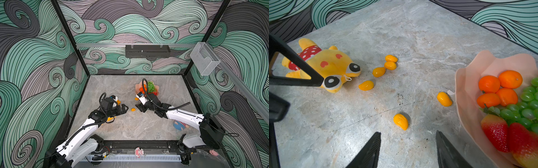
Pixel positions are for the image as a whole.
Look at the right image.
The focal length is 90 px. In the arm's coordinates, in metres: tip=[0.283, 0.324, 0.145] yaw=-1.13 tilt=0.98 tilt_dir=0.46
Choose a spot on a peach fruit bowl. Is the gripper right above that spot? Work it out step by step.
Peach fruit bowl: at (464, 87)
Spot straight below the gripper: (407, 138)
Error right in the picture ≈ 0.137 m
Error up in the picture ≈ 0.101 m
Picture right, in the arm's axes = (cos(yaw), sin(yaw)) = (cos(-1.13), sin(-1.13)) = (0.427, -0.904)
Picture up, in the arm's axes = (-sin(yaw), cos(yaw)) = (0.904, 0.427)
Move = error right × picture right + error up × picture up = 0.137 × (0.427, -0.904) + 0.101 × (0.904, 0.427) = (0.150, -0.081) m
Target = tip + move = (0.283, 0.324) + (0.150, -0.081) = (0.433, 0.243) m
Length of the move = √(0.150² + (-0.081)²) = 0.170 m
Lined up (within 0.02 m)? 0.170 ≥ 0.02, so no
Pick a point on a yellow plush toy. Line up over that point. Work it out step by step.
Yellow plush toy: at (330, 65)
Spot straight below the gripper: (407, 138)
Error right in the picture ≈ -0.184 m
Error up in the picture ≈ 0.143 m
Picture right, in the arm's axes = (cos(yaw), sin(yaw)) = (cos(-1.13), sin(-1.13)) = (0.427, -0.904)
Picture up, in the arm's axes = (-sin(yaw), cos(yaw)) = (0.904, 0.427)
Move = error right × picture right + error up × picture up = -0.184 × (0.427, -0.904) + 0.143 × (0.904, 0.427) = (0.051, 0.227) m
Target = tip + move = (0.283, 0.324) + (0.051, 0.227) = (0.334, 0.551) m
Length of the move = √(0.051² + 0.227²) = 0.233 m
Lined up already (within 0.02 m)? 0.233 ≥ 0.02, so no
